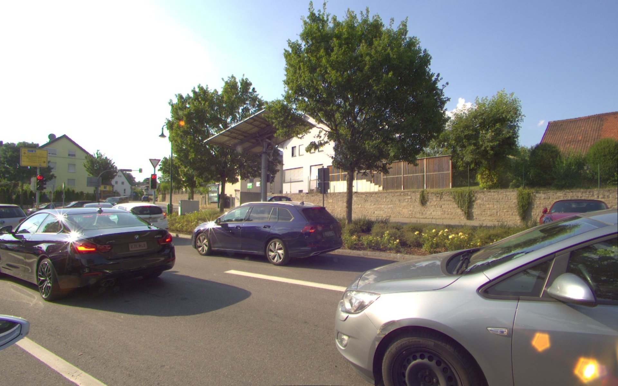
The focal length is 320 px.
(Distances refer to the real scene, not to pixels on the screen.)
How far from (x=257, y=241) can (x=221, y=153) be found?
12.4 meters

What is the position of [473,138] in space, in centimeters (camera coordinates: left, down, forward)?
(-1046, -370, 2008)

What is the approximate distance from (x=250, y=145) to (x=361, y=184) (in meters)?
16.9

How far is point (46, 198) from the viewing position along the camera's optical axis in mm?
45799

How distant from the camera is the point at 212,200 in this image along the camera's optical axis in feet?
166

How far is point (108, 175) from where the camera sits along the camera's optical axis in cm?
5376

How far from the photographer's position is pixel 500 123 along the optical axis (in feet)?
69.0

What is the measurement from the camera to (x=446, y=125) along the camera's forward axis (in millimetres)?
9765

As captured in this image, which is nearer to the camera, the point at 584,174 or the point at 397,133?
the point at 397,133

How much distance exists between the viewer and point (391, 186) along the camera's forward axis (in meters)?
28.0

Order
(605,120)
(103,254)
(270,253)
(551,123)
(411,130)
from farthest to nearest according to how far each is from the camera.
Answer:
1. (551,123)
2. (605,120)
3. (411,130)
4. (270,253)
5. (103,254)

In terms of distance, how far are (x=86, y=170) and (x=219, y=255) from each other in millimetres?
66582

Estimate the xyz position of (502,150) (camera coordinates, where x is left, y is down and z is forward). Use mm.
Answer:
(-12365, -3003, 20223)

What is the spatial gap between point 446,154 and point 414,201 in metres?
6.53

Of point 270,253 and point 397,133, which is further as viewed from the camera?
point 397,133

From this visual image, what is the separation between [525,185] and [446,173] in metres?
5.79

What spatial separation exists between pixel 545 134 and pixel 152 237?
142 ft

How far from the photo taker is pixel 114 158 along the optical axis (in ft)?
186

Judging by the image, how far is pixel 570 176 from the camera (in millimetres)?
18049

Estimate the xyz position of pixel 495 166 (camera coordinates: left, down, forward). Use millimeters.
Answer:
(-12823, -2179, 21809)

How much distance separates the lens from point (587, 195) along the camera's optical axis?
54.2 feet

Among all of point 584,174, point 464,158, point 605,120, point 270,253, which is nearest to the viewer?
point 270,253

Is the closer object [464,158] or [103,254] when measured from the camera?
[103,254]
